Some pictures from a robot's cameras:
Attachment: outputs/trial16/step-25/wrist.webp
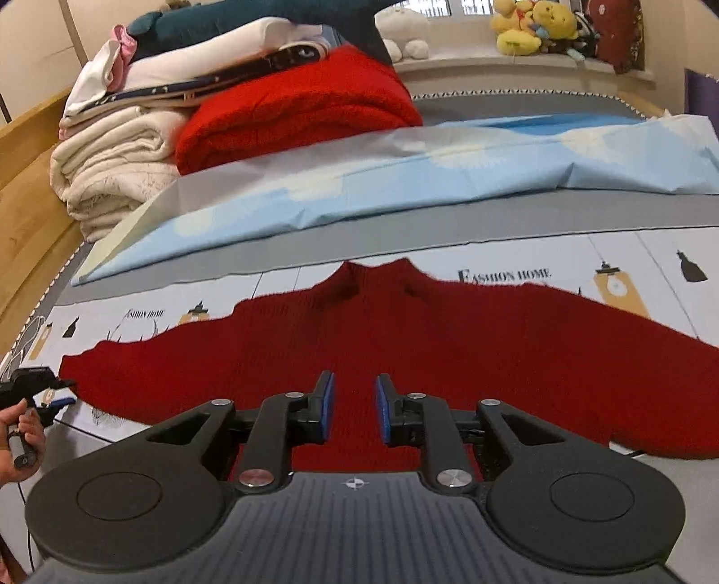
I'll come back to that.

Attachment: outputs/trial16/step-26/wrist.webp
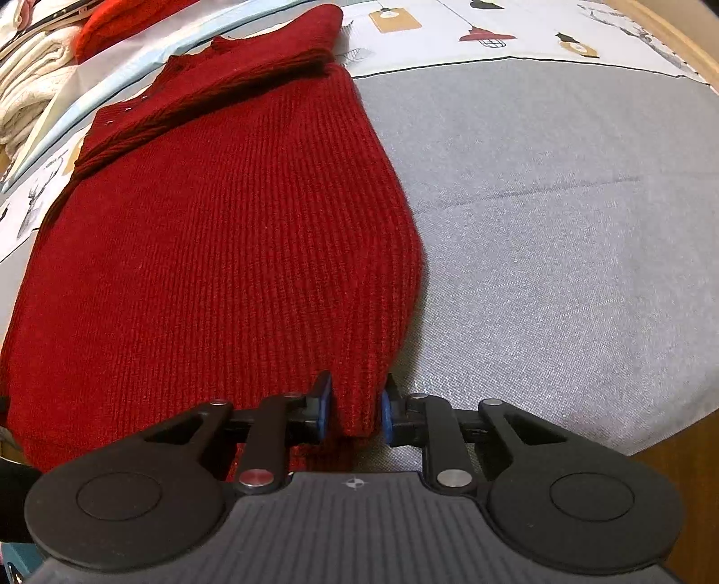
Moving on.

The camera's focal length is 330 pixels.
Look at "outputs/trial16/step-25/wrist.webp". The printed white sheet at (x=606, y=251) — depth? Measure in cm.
Approx. 39.0 centimetres.

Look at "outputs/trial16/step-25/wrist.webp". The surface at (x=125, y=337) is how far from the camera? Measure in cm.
Approx. 53.3 centimetres.

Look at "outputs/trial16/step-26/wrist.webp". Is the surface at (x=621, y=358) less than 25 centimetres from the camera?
Yes.

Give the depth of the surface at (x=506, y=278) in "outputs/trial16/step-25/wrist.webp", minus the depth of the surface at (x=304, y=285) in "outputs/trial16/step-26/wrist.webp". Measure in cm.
21.5 centimetres.

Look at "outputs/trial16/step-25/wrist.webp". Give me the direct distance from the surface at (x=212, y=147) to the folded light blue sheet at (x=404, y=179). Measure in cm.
Approx. 44.1 centimetres.

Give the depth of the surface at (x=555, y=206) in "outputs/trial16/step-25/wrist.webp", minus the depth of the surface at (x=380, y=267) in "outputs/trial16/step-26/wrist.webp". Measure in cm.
30.9 centimetres.

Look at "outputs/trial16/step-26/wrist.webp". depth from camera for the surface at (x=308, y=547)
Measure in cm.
Approx. 4.1 centimetres.

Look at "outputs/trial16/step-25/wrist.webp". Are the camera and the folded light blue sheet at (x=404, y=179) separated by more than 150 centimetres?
No.

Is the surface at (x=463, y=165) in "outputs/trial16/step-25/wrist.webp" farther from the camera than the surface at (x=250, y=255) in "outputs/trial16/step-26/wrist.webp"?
Yes.

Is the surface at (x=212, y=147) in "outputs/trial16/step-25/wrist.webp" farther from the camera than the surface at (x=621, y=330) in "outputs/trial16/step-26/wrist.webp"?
Yes.

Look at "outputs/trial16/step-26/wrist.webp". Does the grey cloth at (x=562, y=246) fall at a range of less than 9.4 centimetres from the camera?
No.

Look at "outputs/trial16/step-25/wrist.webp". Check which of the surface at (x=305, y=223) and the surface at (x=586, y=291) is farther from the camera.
The surface at (x=305, y=223).

